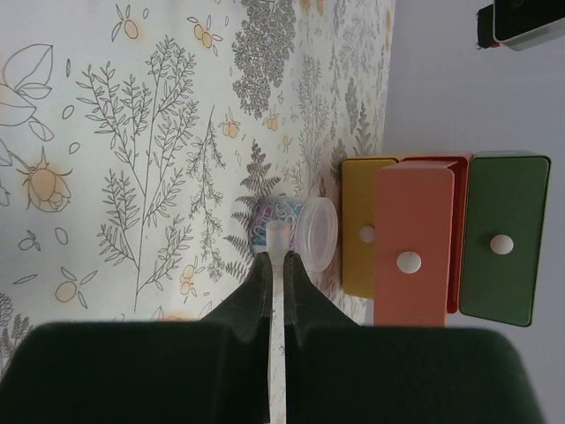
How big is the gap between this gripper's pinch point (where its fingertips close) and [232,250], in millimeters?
119

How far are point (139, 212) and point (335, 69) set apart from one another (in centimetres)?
32.0

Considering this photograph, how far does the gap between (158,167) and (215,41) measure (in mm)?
99

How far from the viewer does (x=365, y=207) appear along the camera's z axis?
439 millimetres

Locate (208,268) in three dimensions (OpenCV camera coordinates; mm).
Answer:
(-51, 36, 240)

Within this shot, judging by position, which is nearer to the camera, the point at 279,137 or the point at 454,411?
the point at 454,411

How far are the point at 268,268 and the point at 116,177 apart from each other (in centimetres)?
10.2

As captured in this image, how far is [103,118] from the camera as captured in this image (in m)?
0.166

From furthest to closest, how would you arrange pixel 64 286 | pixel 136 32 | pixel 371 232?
pixel 371 232, pixel 136 32, pixel 64 286

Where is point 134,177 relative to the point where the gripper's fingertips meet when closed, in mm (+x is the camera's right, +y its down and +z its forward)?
(-77, -40, 34)

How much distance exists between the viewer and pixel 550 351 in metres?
0.508

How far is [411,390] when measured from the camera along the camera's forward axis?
30mm

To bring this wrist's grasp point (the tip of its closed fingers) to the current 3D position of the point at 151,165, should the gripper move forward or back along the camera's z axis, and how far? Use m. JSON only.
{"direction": "forward", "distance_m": 0.043}

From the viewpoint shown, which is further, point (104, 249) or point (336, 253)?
point (336, 253)

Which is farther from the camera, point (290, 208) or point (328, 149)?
point (328, 149)

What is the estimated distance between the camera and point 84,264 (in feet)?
0.532

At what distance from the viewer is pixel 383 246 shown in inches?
13.34

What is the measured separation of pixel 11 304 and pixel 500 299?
434 millimetres

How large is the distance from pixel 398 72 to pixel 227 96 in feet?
1.738

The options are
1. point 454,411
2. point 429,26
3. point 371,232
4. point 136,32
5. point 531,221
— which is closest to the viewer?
point 454,411

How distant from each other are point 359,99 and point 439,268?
11.40 inches

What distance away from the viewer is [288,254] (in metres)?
0.138

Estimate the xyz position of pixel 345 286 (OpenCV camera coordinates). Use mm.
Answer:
(87, 98, 480)

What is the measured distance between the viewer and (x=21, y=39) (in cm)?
13.4

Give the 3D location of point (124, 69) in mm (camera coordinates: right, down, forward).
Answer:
(-80, -74, 173)

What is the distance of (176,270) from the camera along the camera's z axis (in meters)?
0.214

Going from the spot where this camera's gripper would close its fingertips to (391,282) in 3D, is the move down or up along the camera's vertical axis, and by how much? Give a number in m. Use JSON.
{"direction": "down", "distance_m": 0.046}
